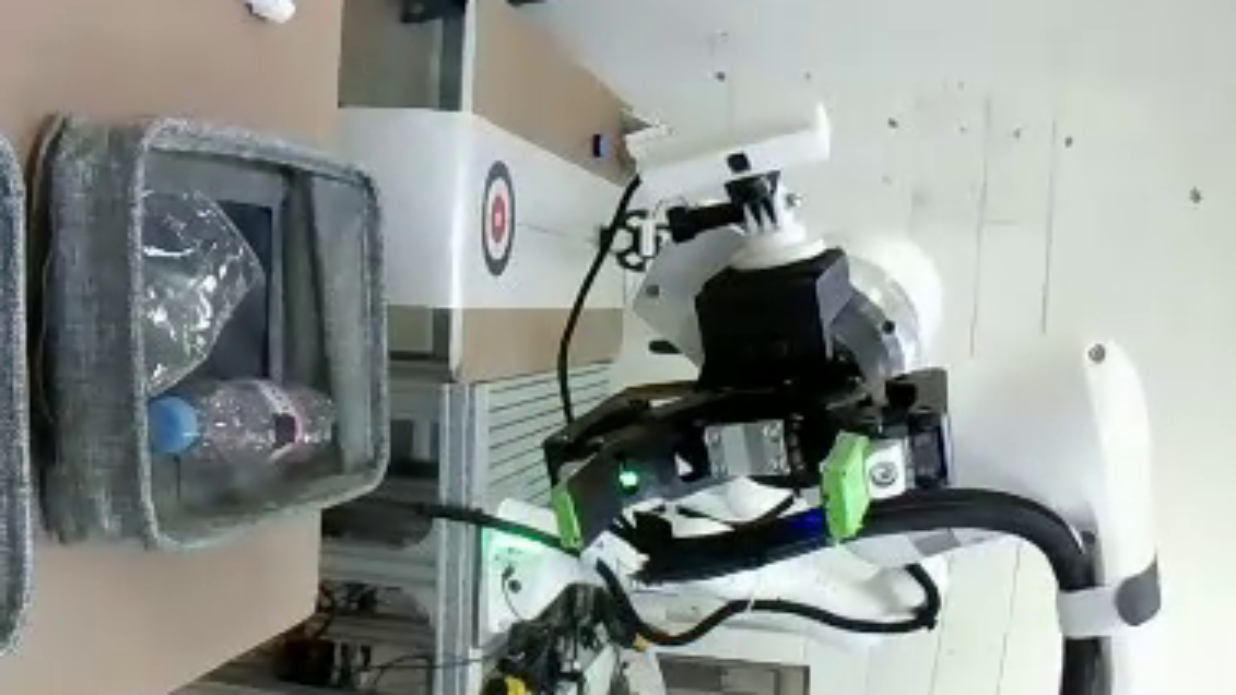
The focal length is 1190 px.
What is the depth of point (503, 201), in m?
1.844
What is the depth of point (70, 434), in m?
0.572
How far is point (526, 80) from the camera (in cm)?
190.1
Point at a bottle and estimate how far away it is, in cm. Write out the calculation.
Position in the image: (218, 421)
Edge pixels: (240, 381), (240, 463)
Apparent size = 463 - 381 = 82 px
Real size ~ 5.0 cm
Distance from the camera = focal length * real size / apparent size = 1190 * 5.0 / 82 = 72.6 cm
